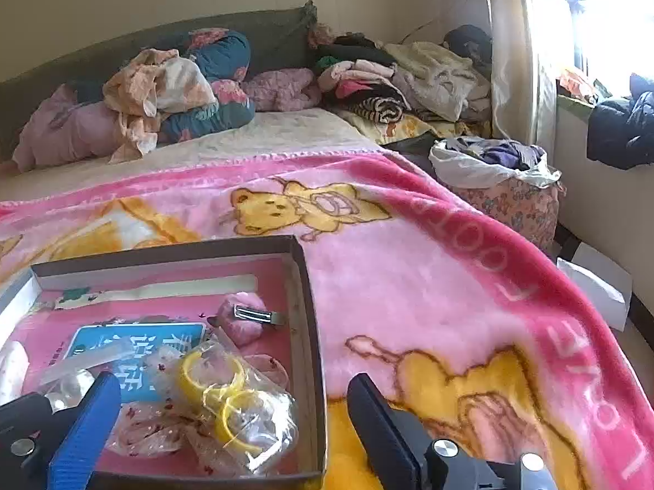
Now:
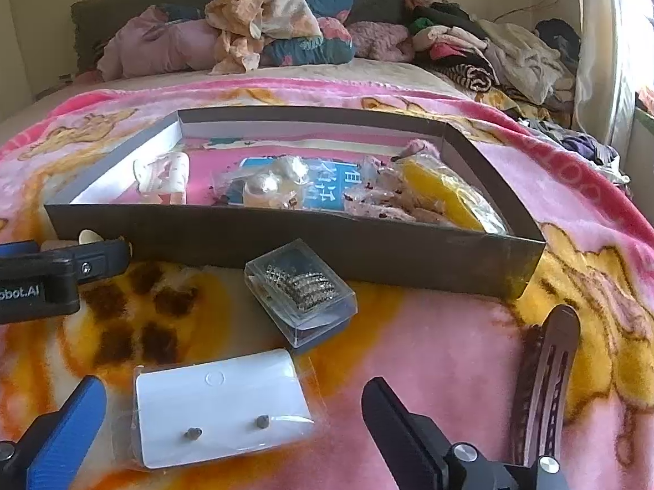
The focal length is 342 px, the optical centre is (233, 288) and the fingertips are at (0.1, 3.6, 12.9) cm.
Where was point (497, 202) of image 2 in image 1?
[304, 378]
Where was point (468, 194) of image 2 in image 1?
[243, 402]
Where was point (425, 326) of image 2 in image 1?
out of view
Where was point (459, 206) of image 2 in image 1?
[222, 427]
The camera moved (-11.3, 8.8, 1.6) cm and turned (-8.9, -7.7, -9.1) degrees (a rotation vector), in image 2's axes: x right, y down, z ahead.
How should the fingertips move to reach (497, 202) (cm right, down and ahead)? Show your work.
Same point in image 1: (304, 378)
Lens distortion: too large to triangulate
Depth by eye ≈ 17.3 cm
Right of the camera ≈ 17.8 cm
Down from the camera ≈ -5.8 cm
From the fingertips = (right, down, depth) − fingertips = (17.8, -5.8, 17.3) − (0.1, 3.6, 12.9) = (17.7, -9.4, 4.4) cm
Would closing now pinch that exact spot? no
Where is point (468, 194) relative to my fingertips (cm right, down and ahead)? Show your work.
Same point in image 1: (243, 402)
Lens distortion: too large to triangulate
Depth by eye ≈ 15.3 cm
Right of the camera ≈ 13.2 cm
Down from the camera ≈ -5.3 cm
From the fingertips = (right, down, depth) − fingertips = (13.2, -5.3, 15.3) − (0.1, 3.6, 12.9) = (13.1, -8.9, 2.4) cm
Would closing now pinch that exact spot? no
